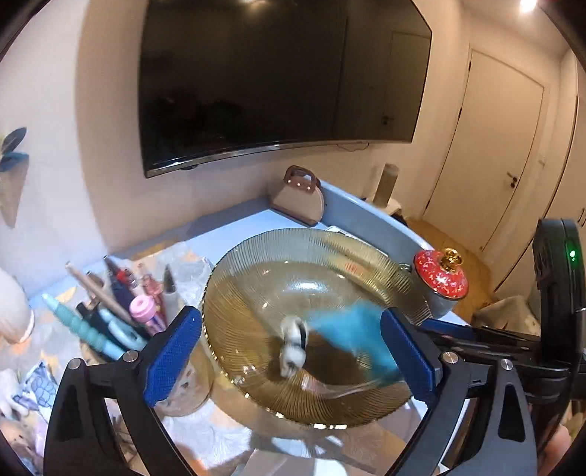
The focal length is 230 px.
Q1. What's the distance to the surface at (306, 88) from the camera position? Report lengths in cm. No need to be exact.
A1. About 33 centimeters

Q2. What is the depth value of the dark television at (277, 77)? Report lengths in cm. No need to be exact. If something is missing from the image, reply "absent".
A2. About 28 centimeters

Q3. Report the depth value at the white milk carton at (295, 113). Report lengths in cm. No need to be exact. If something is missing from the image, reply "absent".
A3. absent

